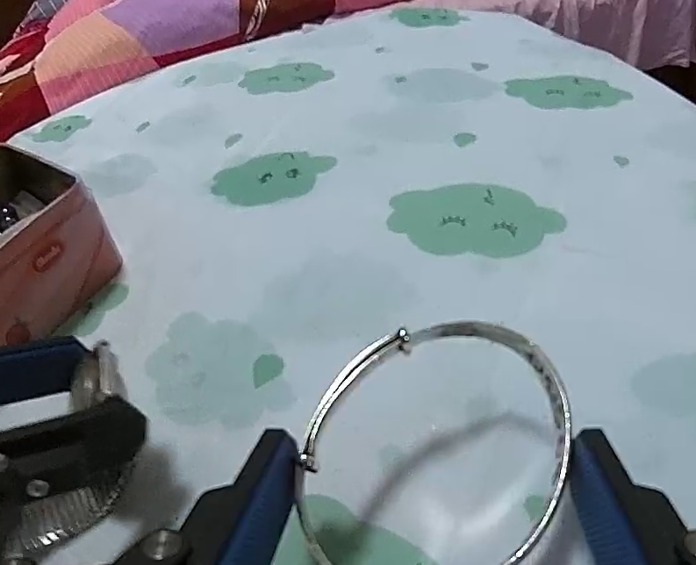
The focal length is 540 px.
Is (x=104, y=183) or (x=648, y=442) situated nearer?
(x=648, y=442)

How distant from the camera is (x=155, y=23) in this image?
83.5cm

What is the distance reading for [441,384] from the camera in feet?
0.523

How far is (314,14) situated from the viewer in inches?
36.18

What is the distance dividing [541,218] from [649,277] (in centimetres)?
5.1

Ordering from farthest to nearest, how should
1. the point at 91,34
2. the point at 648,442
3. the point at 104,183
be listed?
the point at 91,34
the point at 104,183
the point at 648,442

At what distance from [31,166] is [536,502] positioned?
0.298m

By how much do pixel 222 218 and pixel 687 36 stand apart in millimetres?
1452

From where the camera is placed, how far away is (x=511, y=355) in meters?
0.161

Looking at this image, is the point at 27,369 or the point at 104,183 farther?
the point at 104,183

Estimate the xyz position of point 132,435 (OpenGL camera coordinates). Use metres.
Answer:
(-0.060, -0.041, -0.135)

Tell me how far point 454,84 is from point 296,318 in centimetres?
18.2

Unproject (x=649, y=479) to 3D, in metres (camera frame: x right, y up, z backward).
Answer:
(0.077, -0.052, -0.118)

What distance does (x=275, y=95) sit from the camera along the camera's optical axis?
33.2 centimetres

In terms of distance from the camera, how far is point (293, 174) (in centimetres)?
26.2

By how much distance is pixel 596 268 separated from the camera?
17.7cm

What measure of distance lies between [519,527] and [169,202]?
0.747ft

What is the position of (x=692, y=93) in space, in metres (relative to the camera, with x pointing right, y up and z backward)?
(0.977, 0.570, -1.264)

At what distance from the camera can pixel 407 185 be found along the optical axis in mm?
235

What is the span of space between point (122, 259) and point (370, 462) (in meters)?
0.163

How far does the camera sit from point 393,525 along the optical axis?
0.427 feet

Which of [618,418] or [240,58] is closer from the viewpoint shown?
[618,418]

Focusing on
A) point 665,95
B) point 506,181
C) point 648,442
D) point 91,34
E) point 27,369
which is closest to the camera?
point 648,442
